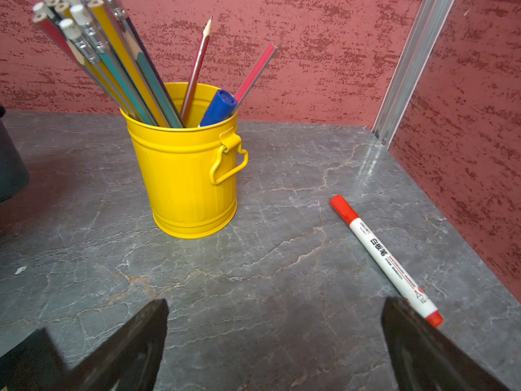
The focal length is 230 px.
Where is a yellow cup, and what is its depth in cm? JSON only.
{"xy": [186, 158], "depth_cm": 17.7}
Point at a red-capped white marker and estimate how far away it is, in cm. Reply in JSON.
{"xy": [397, 275], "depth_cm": 21.2}
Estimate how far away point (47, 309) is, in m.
0.173
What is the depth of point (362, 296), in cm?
20.8
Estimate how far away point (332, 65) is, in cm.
42.7
